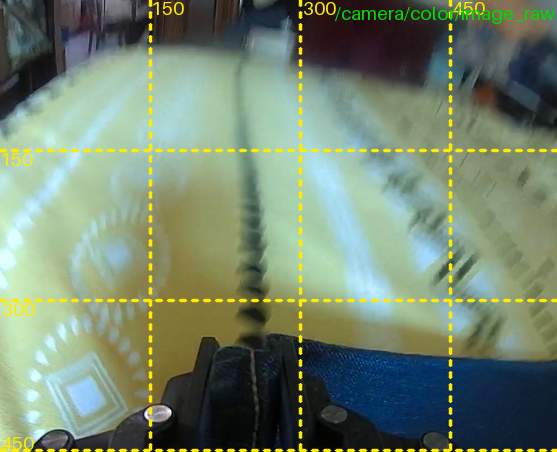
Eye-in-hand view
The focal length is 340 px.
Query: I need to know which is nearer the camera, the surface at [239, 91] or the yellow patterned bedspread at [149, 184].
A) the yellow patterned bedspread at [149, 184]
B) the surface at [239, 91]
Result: A)
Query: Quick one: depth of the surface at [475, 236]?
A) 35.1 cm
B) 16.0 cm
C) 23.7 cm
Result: A)
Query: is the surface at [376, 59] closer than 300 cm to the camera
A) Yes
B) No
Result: A)
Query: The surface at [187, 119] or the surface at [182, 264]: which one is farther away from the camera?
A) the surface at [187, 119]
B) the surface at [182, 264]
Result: A)
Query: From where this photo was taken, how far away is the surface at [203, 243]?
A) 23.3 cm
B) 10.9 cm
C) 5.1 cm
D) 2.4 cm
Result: A)
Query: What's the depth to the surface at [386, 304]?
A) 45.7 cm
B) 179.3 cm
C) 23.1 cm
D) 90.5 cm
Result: C)
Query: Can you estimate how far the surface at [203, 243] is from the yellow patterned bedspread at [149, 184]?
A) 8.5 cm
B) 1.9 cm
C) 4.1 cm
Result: A)
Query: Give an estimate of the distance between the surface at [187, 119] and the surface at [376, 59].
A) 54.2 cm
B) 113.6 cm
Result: B)
